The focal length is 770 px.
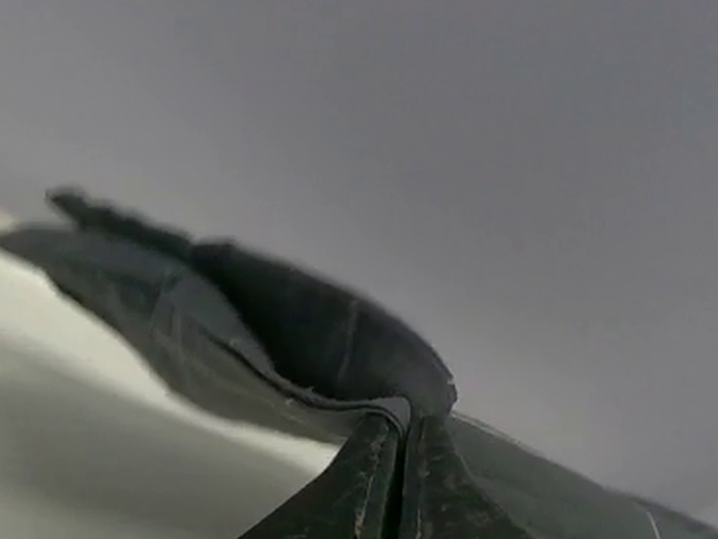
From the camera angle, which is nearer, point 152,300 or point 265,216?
point 152,300

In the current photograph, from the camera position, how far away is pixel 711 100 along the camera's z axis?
1.673 feet

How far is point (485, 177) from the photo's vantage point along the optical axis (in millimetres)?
555

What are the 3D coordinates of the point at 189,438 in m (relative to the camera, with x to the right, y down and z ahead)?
(-0.129, 0.129, 0.590)

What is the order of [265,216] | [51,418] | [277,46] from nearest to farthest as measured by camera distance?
[277,46] → [51,418] → [265,216]

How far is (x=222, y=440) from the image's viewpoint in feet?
2.01

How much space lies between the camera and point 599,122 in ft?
1.72

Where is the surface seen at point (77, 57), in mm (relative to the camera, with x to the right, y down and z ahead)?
(-169, -127, 496)

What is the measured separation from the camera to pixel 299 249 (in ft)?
1.98

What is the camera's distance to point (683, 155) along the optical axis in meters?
0.54

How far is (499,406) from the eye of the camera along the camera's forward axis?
0.75 meters

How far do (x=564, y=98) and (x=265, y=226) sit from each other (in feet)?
0.77

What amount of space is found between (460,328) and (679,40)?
0.963ft

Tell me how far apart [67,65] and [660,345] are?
528mm

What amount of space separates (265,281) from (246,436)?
438mm

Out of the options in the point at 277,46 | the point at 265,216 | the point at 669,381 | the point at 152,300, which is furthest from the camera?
the point at 669,381

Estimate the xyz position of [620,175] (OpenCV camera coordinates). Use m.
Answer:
(0.191, -0.069, 0.553)

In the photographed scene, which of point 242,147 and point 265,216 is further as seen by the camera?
point 265,216

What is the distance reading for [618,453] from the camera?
810 millimetres

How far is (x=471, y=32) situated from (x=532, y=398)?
0.39 m

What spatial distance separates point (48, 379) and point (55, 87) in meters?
0.19

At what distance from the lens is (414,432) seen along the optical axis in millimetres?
128

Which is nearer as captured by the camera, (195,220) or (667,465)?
(195,220)
